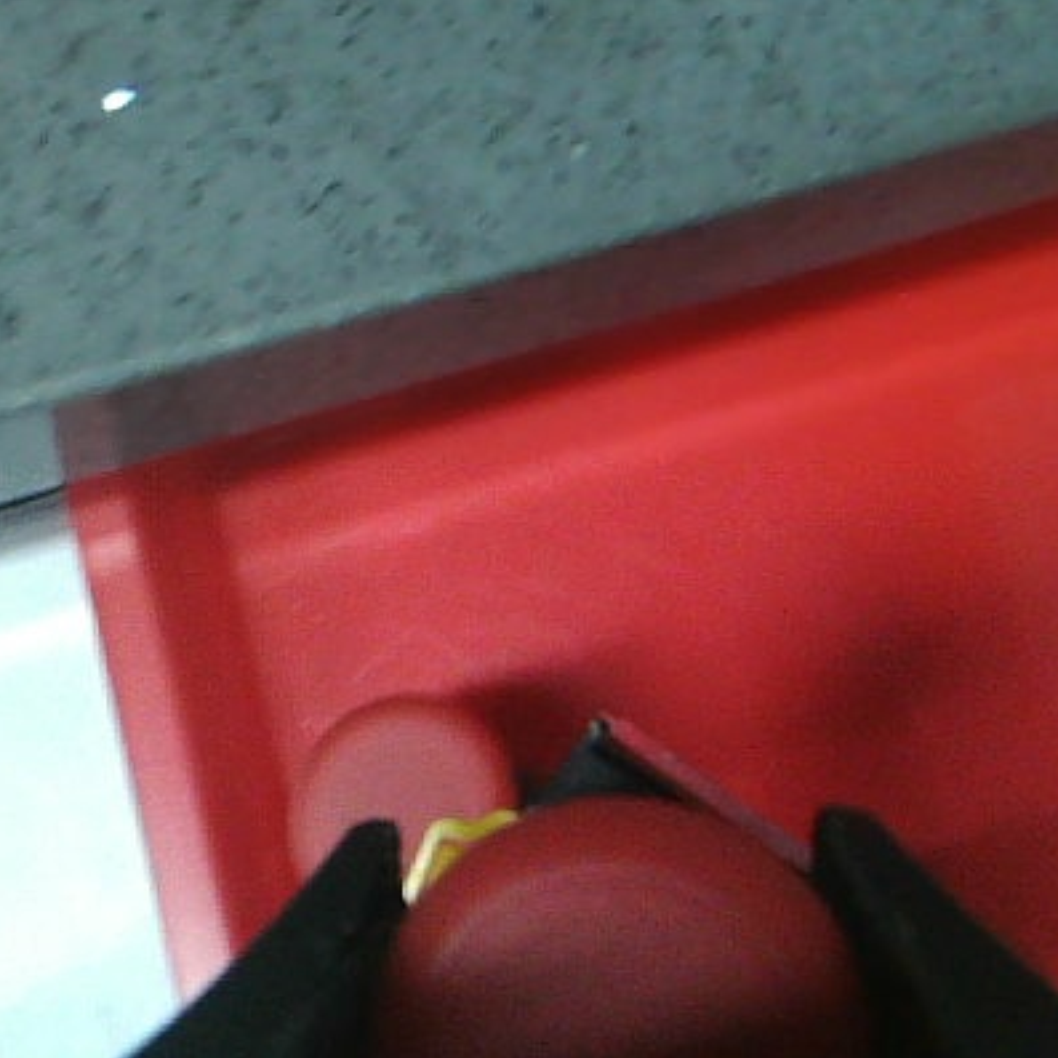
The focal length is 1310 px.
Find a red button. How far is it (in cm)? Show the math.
Position in the image: (619, 1006)
Endpoints: (379, 1014), (864, 1014)
Apparent size = 864 − 379 = 485 px
True size ≈ 3.3 cm
Distance from the camera = focal length × true size ÷ apparent size = 1310 × 3.3 ÷ 485 = 8.9 cm
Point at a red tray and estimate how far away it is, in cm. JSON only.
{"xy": [1040, 568], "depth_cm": 30.2}
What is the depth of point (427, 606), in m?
0.298
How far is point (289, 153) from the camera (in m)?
0.225
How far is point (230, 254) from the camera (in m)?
0.221
